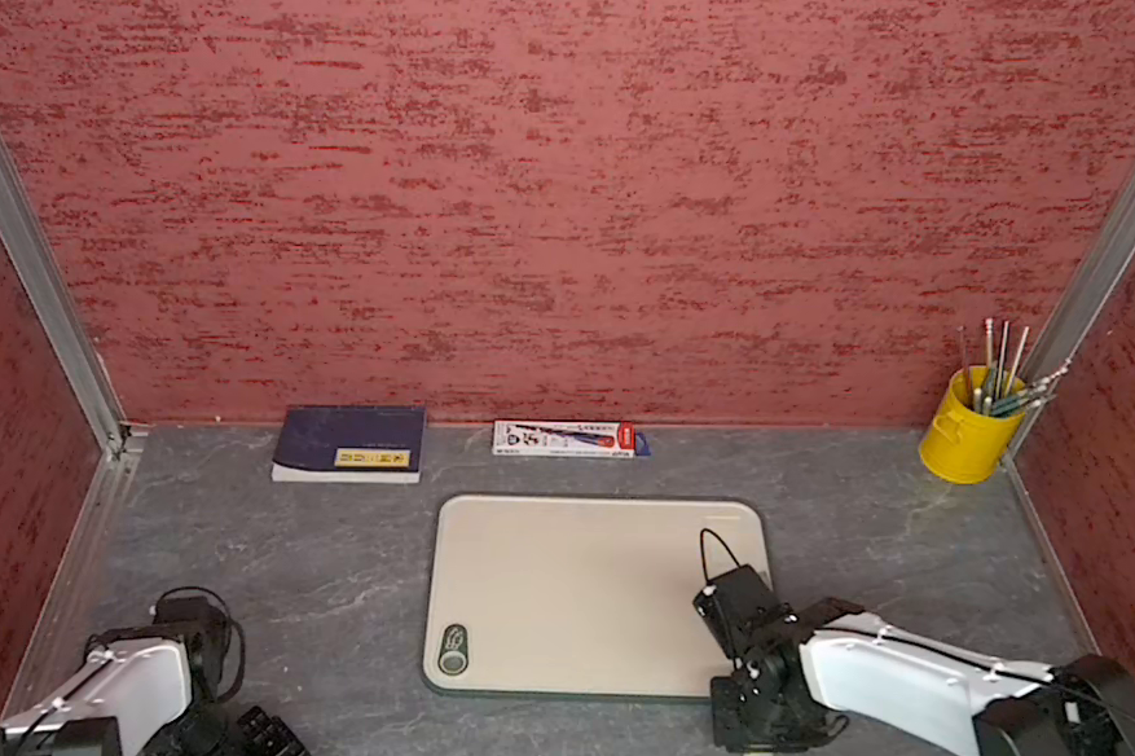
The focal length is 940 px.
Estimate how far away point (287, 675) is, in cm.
100.4
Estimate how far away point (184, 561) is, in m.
1.098
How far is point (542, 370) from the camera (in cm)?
119.6
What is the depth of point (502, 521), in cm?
114.3
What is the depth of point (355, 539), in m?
1.123
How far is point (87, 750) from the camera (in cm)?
48.3
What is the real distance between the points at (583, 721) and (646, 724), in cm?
6.6
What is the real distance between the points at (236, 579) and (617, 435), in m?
0.504
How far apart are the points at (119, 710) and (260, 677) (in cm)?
44.8
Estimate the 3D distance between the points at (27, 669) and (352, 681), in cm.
38.4
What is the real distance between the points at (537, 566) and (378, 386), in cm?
33.7
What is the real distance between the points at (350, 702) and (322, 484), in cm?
31.3
